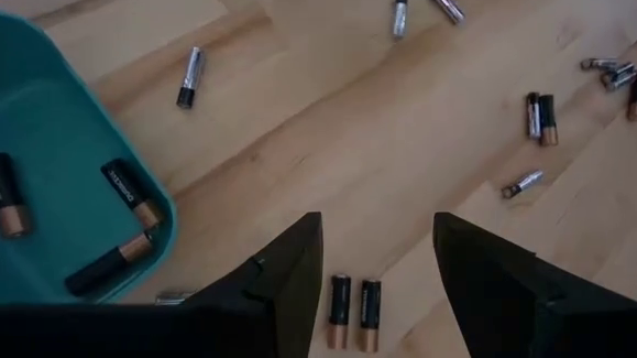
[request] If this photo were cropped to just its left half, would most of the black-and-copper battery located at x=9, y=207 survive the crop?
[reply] Yes.
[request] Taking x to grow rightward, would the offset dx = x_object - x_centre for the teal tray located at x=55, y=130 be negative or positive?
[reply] Negative.
